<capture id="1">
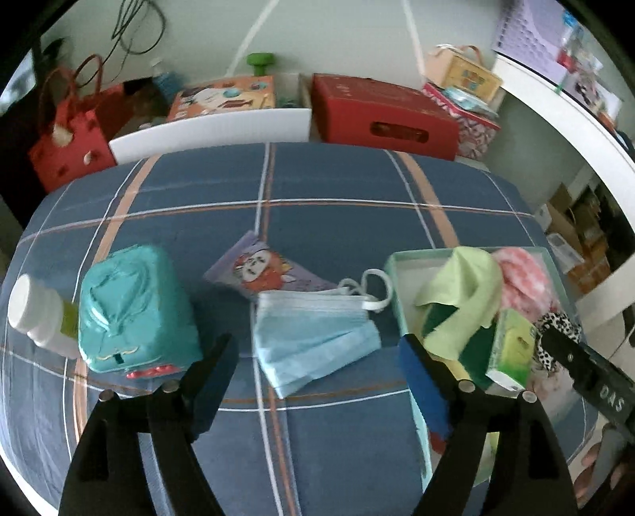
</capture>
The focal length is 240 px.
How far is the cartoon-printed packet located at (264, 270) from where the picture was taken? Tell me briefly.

Approximately 19 centimetres.

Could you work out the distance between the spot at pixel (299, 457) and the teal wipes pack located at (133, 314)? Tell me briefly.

Looks like 15 centimetres.

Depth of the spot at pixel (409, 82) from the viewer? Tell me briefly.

Looks like 53 centimetres.

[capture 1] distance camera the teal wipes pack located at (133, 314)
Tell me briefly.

11 centimetres, roughly.

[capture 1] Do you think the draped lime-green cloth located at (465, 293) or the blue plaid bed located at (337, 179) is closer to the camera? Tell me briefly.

The draped lime-green cloth, by the look of it.

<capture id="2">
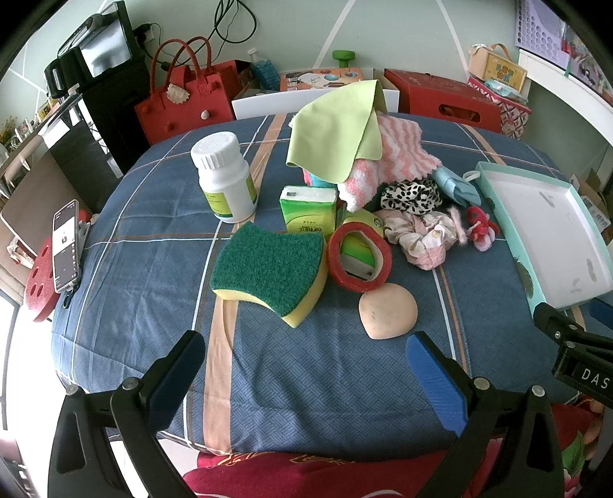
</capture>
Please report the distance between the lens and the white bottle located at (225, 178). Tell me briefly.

Approximately 23 centimetres.

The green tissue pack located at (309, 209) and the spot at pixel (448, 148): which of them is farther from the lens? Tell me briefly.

the spot at pixel (448, 148)

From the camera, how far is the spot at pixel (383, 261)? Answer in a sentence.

That's 19 centimetres.

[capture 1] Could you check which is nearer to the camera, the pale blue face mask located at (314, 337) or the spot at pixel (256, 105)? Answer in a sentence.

The pale blue face mask located at (314, 337) is closest.

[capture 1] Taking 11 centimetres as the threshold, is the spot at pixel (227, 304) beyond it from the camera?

yes

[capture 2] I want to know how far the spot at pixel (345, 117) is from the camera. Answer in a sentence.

The depth is 19 centimetres.

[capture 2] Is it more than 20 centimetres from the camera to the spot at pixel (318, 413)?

no

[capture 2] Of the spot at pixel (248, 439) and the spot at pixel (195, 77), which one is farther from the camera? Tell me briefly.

The spot at pixel (195, 77), I'd say.

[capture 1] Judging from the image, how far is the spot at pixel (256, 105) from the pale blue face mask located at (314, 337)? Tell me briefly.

Roughly 44 centimetres in a straight line.

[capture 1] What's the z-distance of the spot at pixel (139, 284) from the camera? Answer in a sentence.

The spot at pixel (139, 284) sits about 12 centimetres away.

